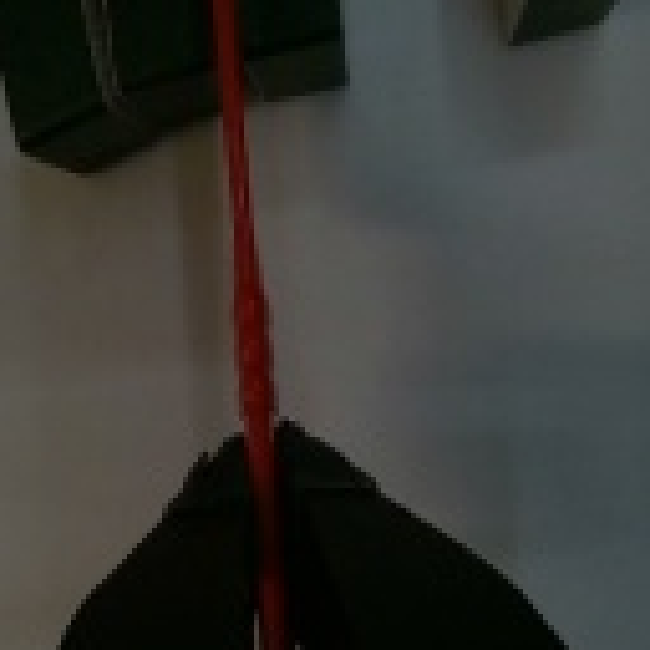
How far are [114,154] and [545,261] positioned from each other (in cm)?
10.1

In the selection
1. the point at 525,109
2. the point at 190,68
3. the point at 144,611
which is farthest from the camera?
the point at 525,109

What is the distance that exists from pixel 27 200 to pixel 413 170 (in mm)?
96

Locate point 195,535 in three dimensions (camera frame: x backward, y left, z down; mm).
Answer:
(-99, 16, 20)

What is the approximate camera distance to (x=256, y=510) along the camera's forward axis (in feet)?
0.37

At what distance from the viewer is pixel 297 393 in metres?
0.19

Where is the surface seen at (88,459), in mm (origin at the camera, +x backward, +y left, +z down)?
(-197, 60, 26)

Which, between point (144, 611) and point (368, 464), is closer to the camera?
point (144, 611)

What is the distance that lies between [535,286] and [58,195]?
116 millimetres

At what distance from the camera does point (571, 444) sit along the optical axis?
0.18 metres

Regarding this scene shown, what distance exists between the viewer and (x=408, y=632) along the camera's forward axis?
8.1 centimetres

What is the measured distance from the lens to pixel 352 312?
0.620 feet

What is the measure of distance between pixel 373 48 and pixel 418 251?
0.04 metres

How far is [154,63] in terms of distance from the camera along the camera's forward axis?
152mm

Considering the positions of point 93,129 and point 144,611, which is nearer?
point 144,611

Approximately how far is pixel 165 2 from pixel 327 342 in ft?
0.23

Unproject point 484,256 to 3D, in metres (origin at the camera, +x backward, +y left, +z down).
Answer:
(-0.186, -0.036, -0.011)

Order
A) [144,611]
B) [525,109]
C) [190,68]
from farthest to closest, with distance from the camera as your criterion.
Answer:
[525,109], [190,68], [144,611]

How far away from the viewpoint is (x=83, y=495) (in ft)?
0.65

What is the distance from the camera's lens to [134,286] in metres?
0.20

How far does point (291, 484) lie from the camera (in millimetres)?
113

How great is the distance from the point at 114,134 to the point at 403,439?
3.32 inches

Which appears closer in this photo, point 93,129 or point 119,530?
point 93,129
